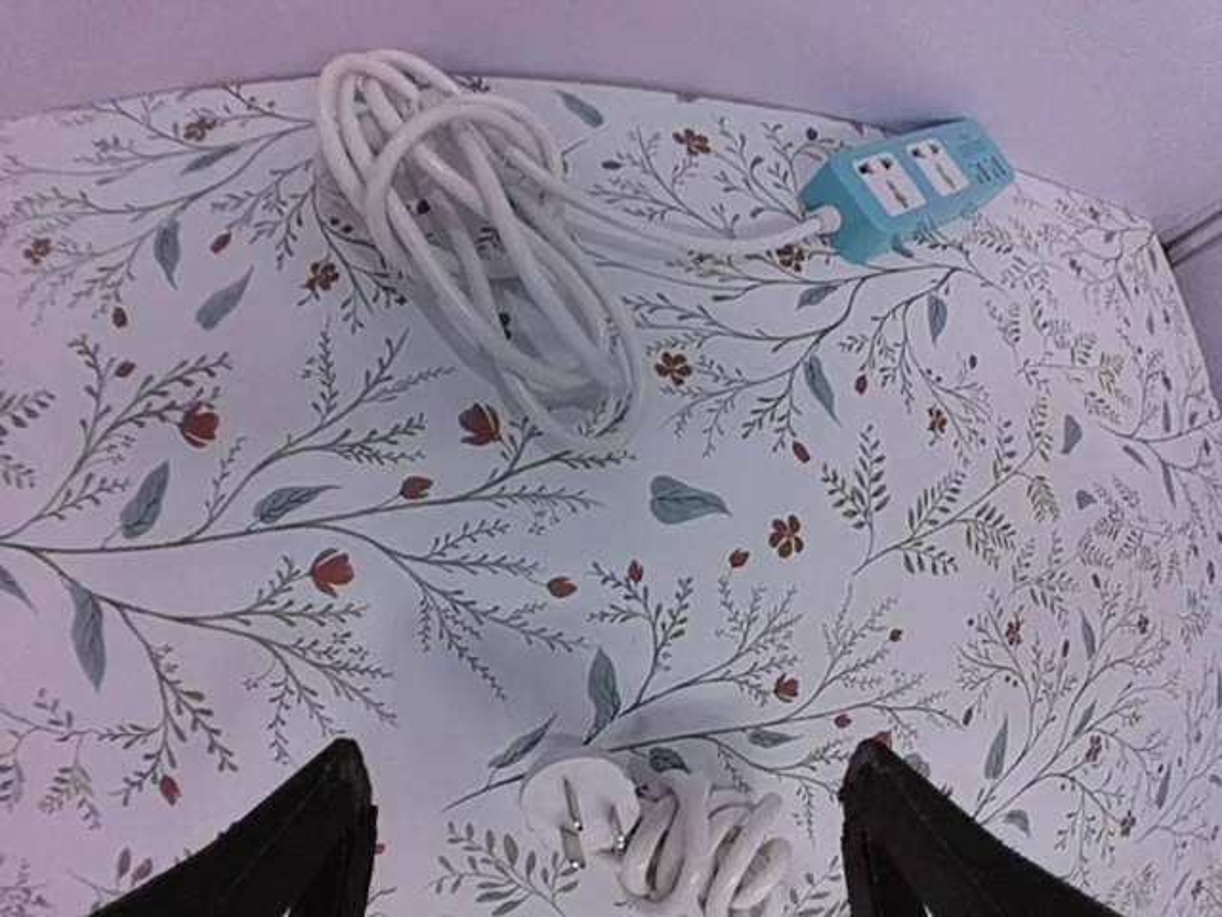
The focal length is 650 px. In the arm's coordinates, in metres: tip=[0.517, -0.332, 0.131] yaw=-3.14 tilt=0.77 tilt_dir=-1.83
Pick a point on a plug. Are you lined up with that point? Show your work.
Plug: pixel (579, 803)
Spot straight below the gripper: (517, 708)
Offset right in the image: about 0.012 m
Offset up in the image: about -0.023 m
Image right, in the arm's axes = (cos(yaw), sin(yaw)) = (cos(-3.14), sin(-3.14)) = (-1.000, -0.002)
Image up, in the arm's axes = (-sin(yaw), cos(yaw)) = (0.002, -1.000)
Move = offset right * image right + offset up * image up = 0.012 * (-1.000, -0.002) + (-0.023) * (0.002, -1.000) = (-0.012, 0.023) m
Target = tip + move = (0.517, -0.332) + (-0.012, 0.023) = (0.505, -0.309) m
Distance to move = sqrt((-0.012)^2 + 0.023^2) = 0.026 m
Lined up (within 0.02 m)? 0.026 >= 0.02, so no
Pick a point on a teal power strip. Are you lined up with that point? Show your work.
Teal power strip: pixel (898, 186)
Spot straight below the gripper: (517, 708)
Offset right in the image: about 0.172 m
Offset up in the image: about 0.234 m
Image right, in the arm's axes = (cos(yaw), sin(yaw)) = (cos(-3.14), sin(-3.14)) = (-1.000, -0.002)
Image up, in the arm's axes = (-sin(yaw), cos(yaw)) = (0.002, -1.000)
Move = offset right * image right + offset up * image up = 0.172 * (-1.000, -0.002) + 0.234 * (0.002, -1.000) = (-0.172, -0.234) m
Target = tip + move = (0.517, -0.332) + (-0.172, -0.234) = (0.345, -0.566) m
Distance to move = sqrt((-0.172)^2 + (-0.234)^2) = 0.290 m
Lined up (within 0.02 m)? 0.290 >= 0.02, so no
